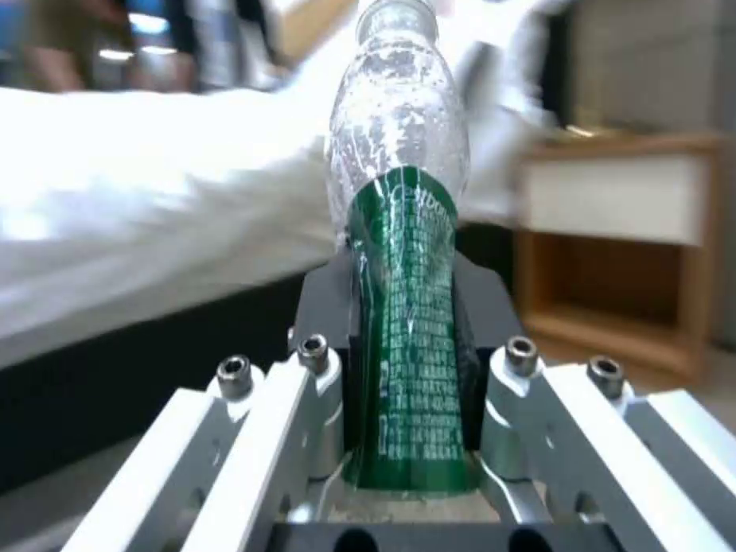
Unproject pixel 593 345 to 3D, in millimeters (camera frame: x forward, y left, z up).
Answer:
(1021, -596, -138)

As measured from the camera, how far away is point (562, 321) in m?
1.13

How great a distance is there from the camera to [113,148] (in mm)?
463

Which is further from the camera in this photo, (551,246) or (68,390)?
(551,246)

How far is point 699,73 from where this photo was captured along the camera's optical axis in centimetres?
97.3

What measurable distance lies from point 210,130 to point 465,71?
0.59m

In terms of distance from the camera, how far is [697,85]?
0.98 metres

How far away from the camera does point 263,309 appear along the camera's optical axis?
0.66m

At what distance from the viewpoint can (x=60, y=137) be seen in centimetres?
43.8

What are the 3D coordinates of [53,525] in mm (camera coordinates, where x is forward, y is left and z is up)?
(525, 428, -255)

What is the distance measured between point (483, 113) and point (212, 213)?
0.68 meters

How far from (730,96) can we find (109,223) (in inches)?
51.60

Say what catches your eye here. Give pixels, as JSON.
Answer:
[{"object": "green label", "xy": [401, 308]}]

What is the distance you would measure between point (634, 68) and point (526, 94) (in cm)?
33.4

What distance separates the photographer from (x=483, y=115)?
92.7 cm

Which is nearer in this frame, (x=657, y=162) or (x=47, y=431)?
(x=47, y=431)

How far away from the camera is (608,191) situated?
90.8cm

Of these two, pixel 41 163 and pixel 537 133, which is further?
pixel 537 133
